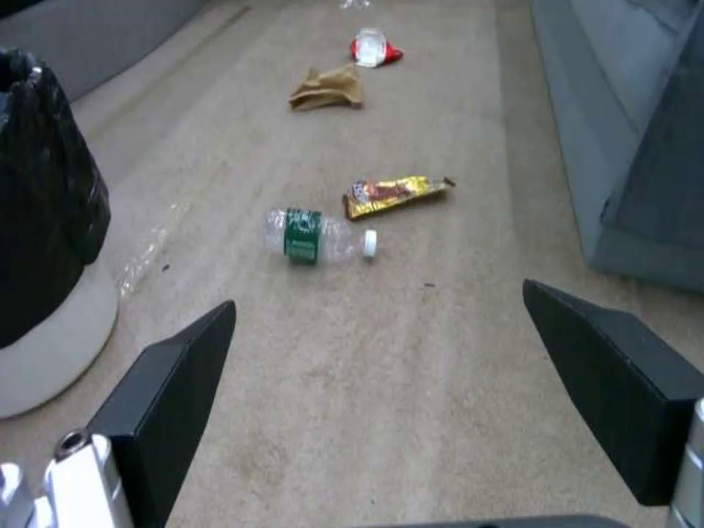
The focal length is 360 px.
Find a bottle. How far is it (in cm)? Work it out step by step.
Pixel: (304, 235)
Opposite edges: (265, 230), (375, 246)
Size in pixels = sqrt((375 - 265)^2 + (246 - 230)^2) = 111 px
True size: about 17.5 cm
Depth = focal length * true size / size in pixels = 360 * 17.5 / 111 = 56.8 cm
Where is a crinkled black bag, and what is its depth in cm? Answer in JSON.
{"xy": [55, 207], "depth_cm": 38.5}
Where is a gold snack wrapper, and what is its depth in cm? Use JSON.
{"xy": [367, 196], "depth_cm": 66.5}
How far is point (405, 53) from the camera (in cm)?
111.5
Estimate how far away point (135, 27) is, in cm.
111.3
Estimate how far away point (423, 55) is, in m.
1.103
